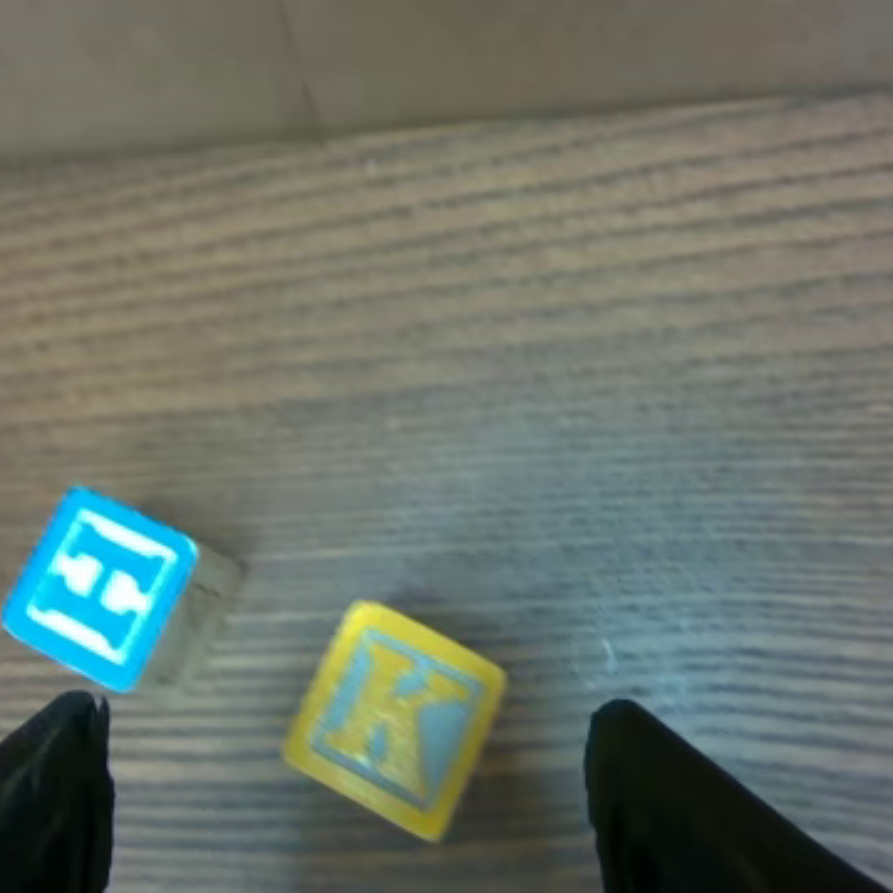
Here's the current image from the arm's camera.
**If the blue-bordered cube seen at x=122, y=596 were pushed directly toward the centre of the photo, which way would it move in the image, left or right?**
right

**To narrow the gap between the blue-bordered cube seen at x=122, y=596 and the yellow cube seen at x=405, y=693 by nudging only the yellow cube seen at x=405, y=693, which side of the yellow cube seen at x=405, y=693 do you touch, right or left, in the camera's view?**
right

